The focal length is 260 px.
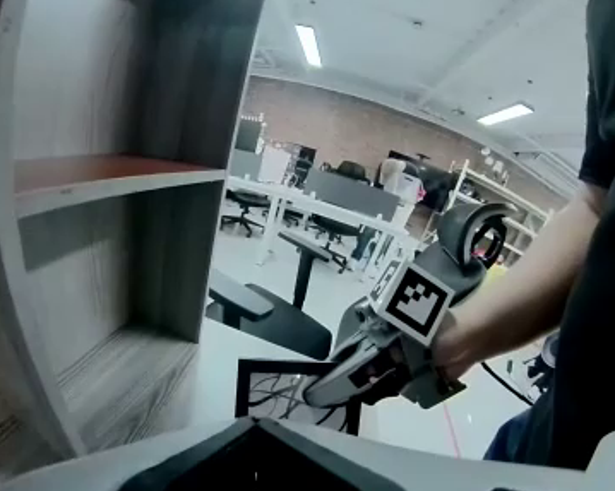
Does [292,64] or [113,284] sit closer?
[113,284]

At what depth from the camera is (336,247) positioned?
12.156ft

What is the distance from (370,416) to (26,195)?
0.470 metres

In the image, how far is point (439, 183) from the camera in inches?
172.63

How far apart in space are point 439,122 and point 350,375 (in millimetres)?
5180

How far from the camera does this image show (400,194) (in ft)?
7.783

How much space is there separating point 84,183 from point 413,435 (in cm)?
176.3

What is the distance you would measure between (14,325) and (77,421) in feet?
0.730

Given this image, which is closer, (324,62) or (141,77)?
(141,77)

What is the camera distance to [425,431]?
4.216ft

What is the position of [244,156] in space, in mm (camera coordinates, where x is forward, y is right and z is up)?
(2398, -575, 862)

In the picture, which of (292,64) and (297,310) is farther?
(292,64)

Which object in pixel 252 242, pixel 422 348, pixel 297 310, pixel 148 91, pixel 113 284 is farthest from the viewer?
pixel 252 242

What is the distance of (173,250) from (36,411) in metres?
0.267

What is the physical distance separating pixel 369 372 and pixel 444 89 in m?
4.753

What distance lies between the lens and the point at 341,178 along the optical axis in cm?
236.7

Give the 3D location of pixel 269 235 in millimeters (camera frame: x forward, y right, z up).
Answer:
(2774, -399, 116)

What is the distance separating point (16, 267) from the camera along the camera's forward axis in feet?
0.247

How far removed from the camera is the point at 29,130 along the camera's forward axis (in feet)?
0.472

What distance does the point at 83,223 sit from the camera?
238mm

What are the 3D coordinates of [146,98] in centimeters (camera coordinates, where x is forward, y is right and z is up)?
(28.0, -19.6, 20.2)

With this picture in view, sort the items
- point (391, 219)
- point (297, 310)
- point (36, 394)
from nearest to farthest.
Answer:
point (36, 394)
point (297, 310)
point (391, 219)

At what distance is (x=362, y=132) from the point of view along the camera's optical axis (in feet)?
14.370
